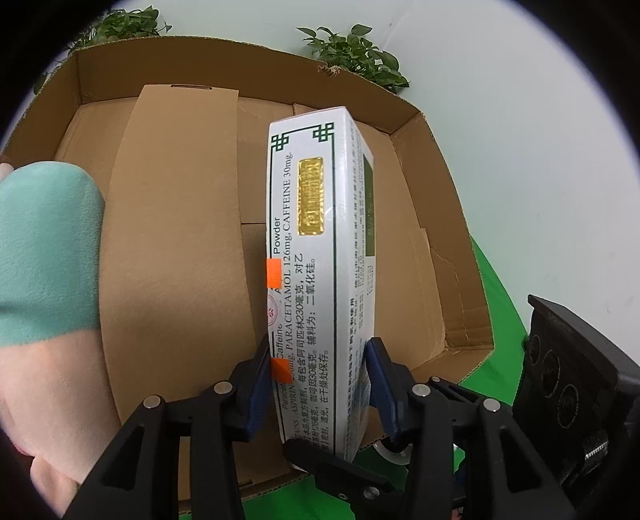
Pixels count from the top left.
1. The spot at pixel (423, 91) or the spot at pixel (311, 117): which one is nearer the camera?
spot at pixel (311, 117)
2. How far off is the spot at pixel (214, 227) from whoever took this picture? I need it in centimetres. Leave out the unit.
13.0
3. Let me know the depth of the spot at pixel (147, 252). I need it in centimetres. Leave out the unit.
10.6
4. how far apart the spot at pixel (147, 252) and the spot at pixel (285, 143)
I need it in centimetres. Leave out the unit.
9.0
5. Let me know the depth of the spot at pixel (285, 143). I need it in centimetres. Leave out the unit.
9.8
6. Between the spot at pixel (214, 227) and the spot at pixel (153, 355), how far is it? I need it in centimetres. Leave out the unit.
7.9
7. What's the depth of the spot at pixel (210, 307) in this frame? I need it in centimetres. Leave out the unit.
12.0
